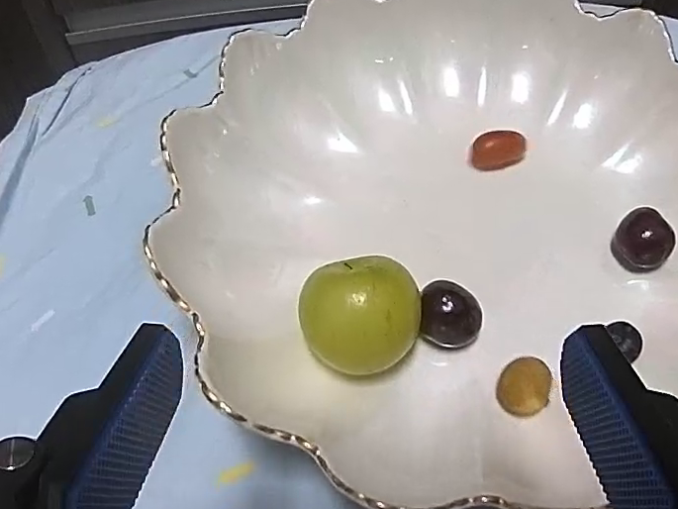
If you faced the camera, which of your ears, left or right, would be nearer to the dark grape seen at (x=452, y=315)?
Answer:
left
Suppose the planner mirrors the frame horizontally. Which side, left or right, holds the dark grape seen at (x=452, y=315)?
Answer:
left
